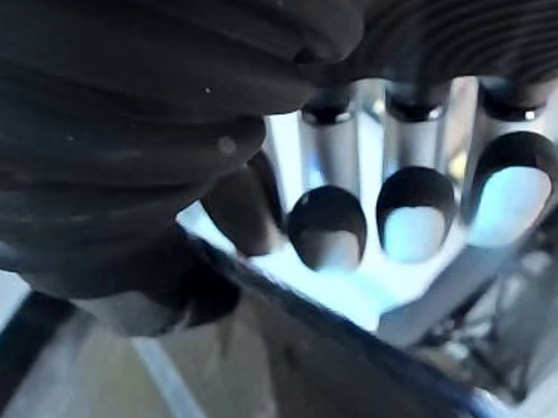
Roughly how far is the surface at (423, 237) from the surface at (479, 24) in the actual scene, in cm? 5.8 centimetres
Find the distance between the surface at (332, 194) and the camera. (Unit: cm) 11.9 centimetres
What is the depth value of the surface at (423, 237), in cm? 11.7 centimetres
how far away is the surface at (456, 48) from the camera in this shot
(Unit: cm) 7.9 centimetres
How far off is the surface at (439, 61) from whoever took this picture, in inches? 3.2 inches
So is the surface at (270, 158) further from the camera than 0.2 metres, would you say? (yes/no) no
